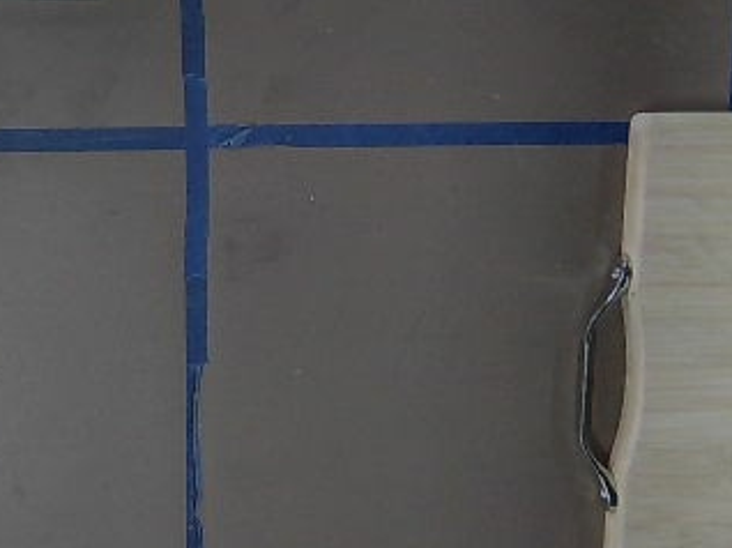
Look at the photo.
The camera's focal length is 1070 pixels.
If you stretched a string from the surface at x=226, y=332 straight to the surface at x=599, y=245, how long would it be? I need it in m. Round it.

0.17m

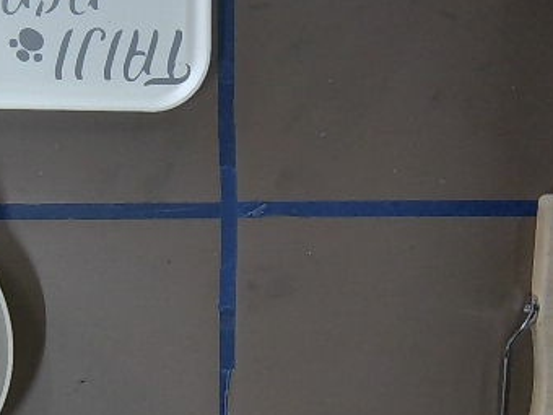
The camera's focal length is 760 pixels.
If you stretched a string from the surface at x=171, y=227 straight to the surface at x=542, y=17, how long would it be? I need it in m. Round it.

0.25m

